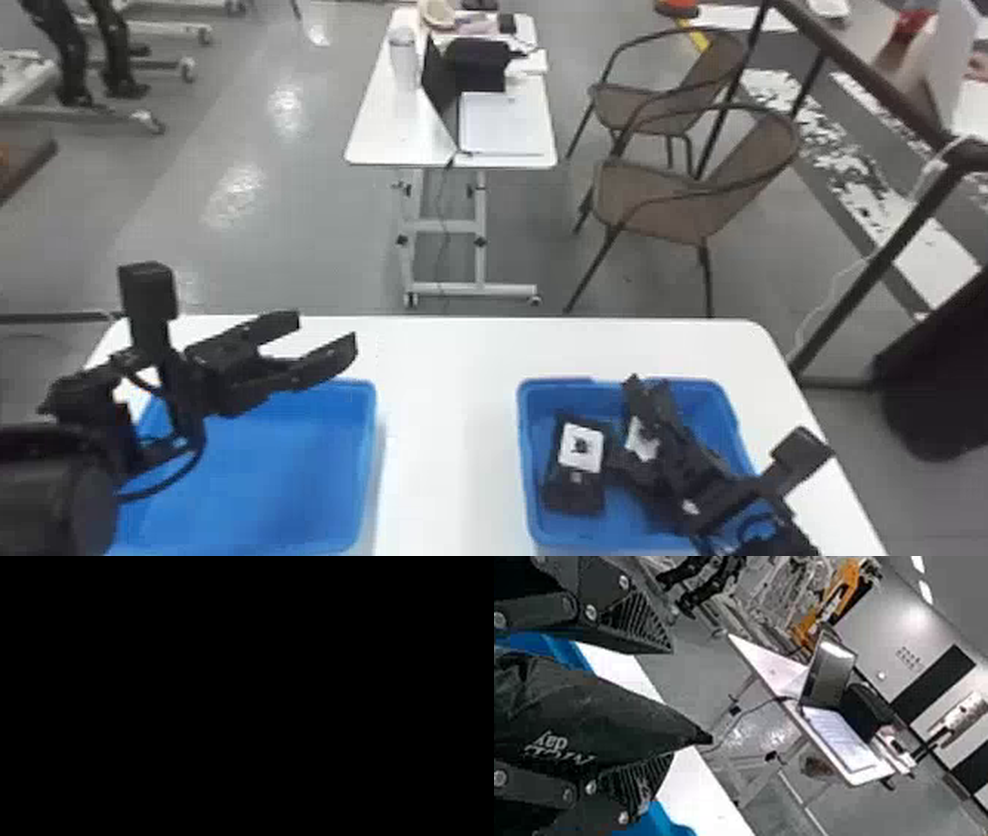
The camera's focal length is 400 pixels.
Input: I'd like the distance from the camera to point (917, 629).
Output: I'd say 8.17 meters.
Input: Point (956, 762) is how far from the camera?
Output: That's 8.20 meters.
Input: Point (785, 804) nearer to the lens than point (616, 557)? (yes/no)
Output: Yes.
